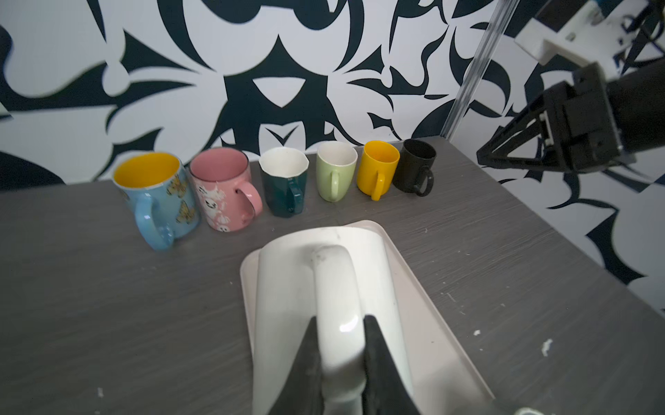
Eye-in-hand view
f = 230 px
Operator: To drag a cursor across this photo from the handle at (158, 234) to the pale green ceramic mug, which way would you move the mouse, right or left?
[1] right [2] left
Robot: 1
Operator: To centre the handle in a zoomed-in view, which direction should the image itself be dragged, right or left?
[1] left [2] right
Robot: 2
